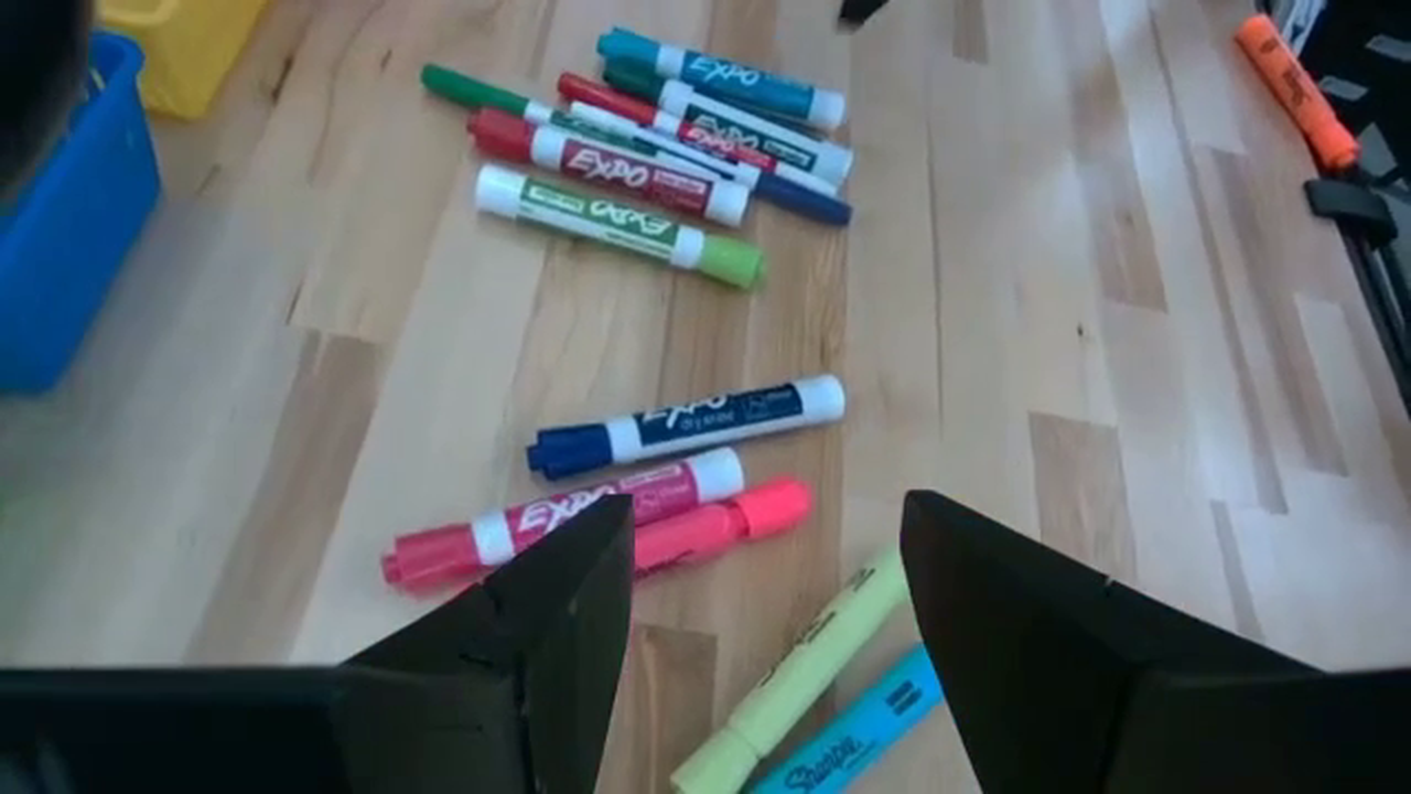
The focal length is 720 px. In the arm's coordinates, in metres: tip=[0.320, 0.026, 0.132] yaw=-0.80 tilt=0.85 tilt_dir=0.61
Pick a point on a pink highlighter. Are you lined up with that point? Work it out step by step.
Pink highlighter: at (688, 539)
Spot straight below the gripper: (663, 665)
Gap right in the picture ~ 0.005 m
Gap up in the picture ~ 0.038 m
Picture right, in the arm's axes = (cos(yaw), sin(yaw)) = (cos(-0.80), sin(-0.80)) = (0.697, -0.717)
Picture up, in the arm's axes = (-sin(yaw), cos(yaw)) = (0.717, 0.697)
Move = gap right * picture right + gap up * picture up = 0.005 * (0.697, -0.717) + 0.038 * (0.717, 0.697) = (0.031, 0.023) m
Target = tip + move = (0.320, 0.026) + (0.031, 0.023) = (0.351, 0.049) m
Length of the move = sqrt(0.031**2 + 0.023**2) = 0.039 m
Lined up (within 0.02 m)? 0.039 >= 0.02, so no
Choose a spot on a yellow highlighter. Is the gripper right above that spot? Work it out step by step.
Yellow highlighter: at (825, 658)
Spot straight below the gripper: (663, 665)
Gap right in the picture ~ 0.052 m
Gap up in the picture ~ 0.001 m
Picture right, in the arm's axes = (cos(yaw), sin(yaw)) = (cos(-0.80), sin(-0.80)) = (0.697, -0.717)
Picture up, in the arm's axes = (-sin(yaw), cos(yaw)) = (0.717, 0.697)
Move = gap right * picture right + gap up * picture up = 0.052 * (0.697, -0.717) + 0.001 * (0.717, 0.697) = (0.037, -0.037) m
Target = tip + move = (0.320, 0.026) + (0.037, -0.037) = (0.357, -0.011) m
Length of the move = sqrt(0.037**2 + (-0.037)**2) = 0.052 m
Lined up (within 0.02 m)? 0.052 >= 0.02, so no
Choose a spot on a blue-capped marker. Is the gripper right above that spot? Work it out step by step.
Blue-capped marker: at (717, 420)
Spot straight below the gripper: (663, 665)
Gap right in the picture ~ 0.014 m
Gap up in the picture ~ 0.082 m
Picture right, in the arm's axes = (cos(yaw), sin(yaw)) = (cos(-0.80), sin(-0.80)) = (0.697, -0.717)
Picture up, in the arm's axes = (-sin(yaw), cos(yaw)) = (0.717, 0.697)
Move = gap right * picture right + gap up * picture up = 0.014 * (0.697, -0.717) + 0.082 * (0.717, 0.697) = (0.069, 0.047) m
Target = tip + move = (0.320, 0.026) + (0.069, 0.047) = (0.389, 0.073) m
Length of the move = sqrt(0.069**2 + 0.047**2) = 0.083 m
Lined up (within 0.02 m)? 0.083 >= 0.02, so no
